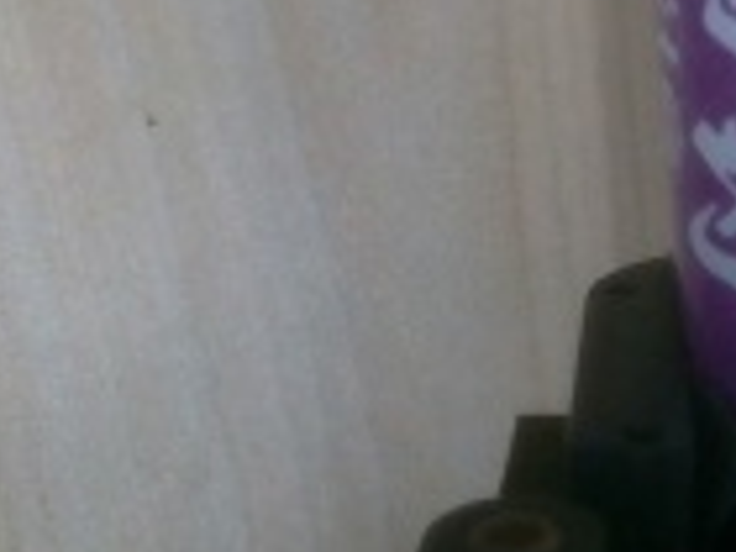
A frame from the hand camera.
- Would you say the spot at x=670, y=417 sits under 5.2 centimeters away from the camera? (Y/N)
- N
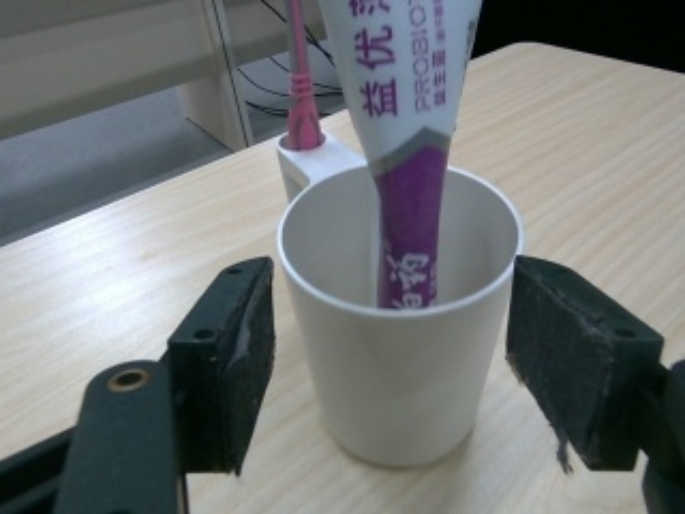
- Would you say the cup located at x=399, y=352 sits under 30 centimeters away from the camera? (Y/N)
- Y
